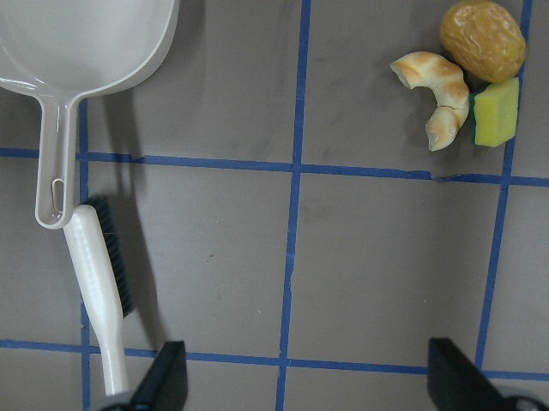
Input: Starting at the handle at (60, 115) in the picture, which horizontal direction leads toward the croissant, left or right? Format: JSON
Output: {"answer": "right"}
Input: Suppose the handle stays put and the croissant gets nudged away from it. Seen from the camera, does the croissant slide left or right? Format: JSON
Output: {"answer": "right"}
